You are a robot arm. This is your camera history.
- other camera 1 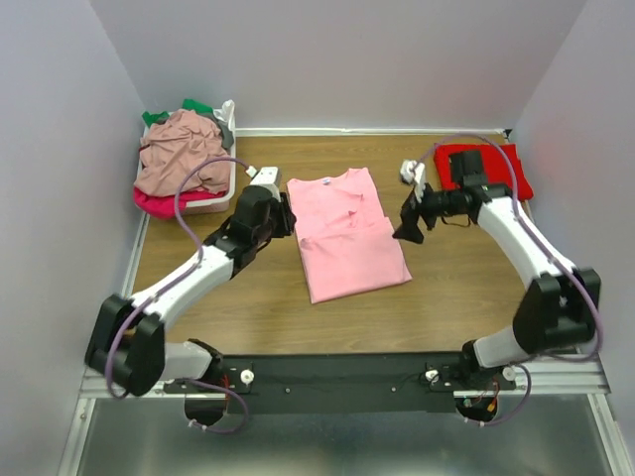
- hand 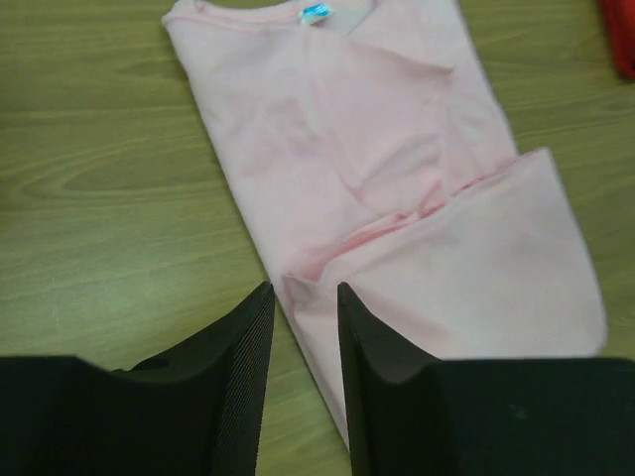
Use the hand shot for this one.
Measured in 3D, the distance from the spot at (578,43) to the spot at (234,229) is 41.8 centimetres.
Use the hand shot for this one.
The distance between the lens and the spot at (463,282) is 30.5 centimetres.
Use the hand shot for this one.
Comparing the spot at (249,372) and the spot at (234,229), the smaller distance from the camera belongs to the spot at (249,372).
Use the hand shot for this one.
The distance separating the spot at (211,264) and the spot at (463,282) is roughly 19.3 centimetres.
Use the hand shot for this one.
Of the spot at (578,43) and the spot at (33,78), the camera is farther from the spot at (578,43).
